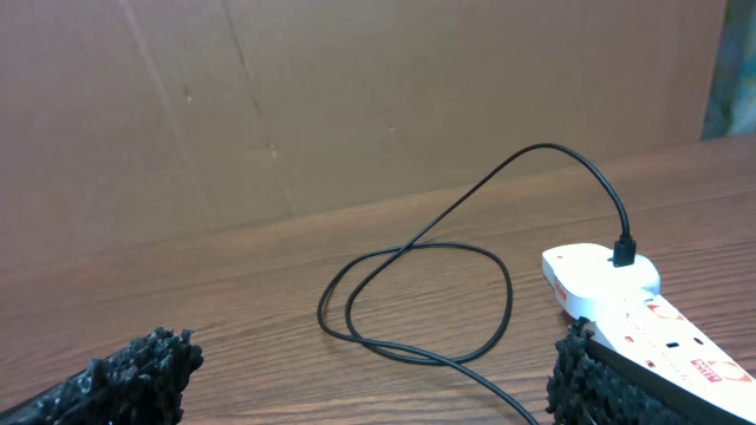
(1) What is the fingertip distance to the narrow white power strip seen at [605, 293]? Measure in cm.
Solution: 25.3 cm in a straight line.
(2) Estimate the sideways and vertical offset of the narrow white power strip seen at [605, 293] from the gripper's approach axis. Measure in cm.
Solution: You'd move 16.9 cm right and 10.0 cm down.
